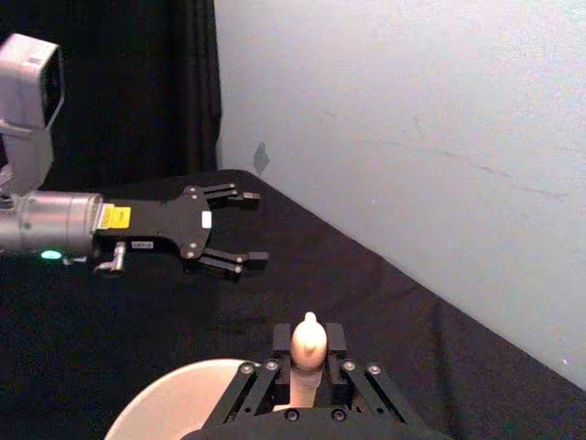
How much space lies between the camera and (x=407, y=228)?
0.498m

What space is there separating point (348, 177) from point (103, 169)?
619 mm

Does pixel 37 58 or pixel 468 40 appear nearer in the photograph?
pixel 37 58

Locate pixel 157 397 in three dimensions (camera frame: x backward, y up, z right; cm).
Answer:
(-24.6, -12.2, -9.1)

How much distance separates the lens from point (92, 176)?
859mm

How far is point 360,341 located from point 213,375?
179 millimetres

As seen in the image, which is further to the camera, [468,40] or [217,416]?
[468,40]

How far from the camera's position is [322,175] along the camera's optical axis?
632 millimetres

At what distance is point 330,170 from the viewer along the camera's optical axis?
2.011ft

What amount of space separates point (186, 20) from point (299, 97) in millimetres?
384

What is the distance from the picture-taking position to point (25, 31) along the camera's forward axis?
701 mm

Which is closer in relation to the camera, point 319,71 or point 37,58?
point 37,58

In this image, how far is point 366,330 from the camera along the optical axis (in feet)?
1.322

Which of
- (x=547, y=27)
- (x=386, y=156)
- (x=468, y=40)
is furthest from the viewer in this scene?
(x=386, y=156)

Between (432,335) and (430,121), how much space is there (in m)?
0.250

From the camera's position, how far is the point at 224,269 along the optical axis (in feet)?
1.023

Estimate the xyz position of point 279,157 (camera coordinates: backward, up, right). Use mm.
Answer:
(-735, 128, -23)

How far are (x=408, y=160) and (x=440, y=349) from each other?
23.5 centimetres

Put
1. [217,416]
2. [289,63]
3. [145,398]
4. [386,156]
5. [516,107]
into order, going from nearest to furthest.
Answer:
1. [217,416]
2. [145,398]
3. [516,107]
4. [386,156]
5. [289,63]

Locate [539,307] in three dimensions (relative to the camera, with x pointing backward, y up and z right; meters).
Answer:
(-0.374, -0.091, 0.261)

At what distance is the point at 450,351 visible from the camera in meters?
0.380

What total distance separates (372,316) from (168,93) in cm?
73.7

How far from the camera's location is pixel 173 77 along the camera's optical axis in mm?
870
